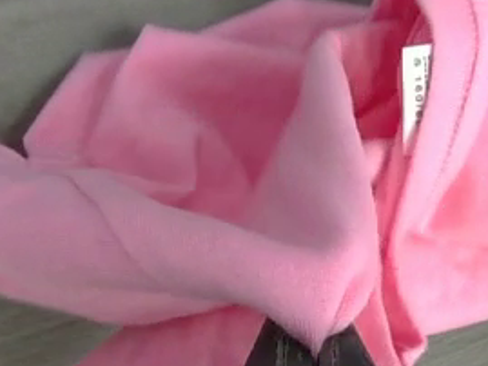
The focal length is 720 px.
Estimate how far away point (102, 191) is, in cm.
17.4
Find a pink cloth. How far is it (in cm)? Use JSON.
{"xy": [214, 180], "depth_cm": 23.8}
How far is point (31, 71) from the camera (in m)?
0.220
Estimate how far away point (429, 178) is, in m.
0.227
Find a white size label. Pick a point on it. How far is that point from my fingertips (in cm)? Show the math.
Where the fingertips would meet: at (312, 325), depth: about 14.9 cm
White size label: at (418, 57), depth: about 21.0 cm
Forward = object depth - fingertip depth = 21.0 - 14.9 = 6.1 cm
Right of the fingertips: about 3.0 cm
Down from the fingertips: about -7.1 cm
Straight-line distance = sqrt(forward^2 + right^2 + down^2) = sqrt(6.1^2 + 3.0^2 + (-7.1)^2) = 9.8 cm
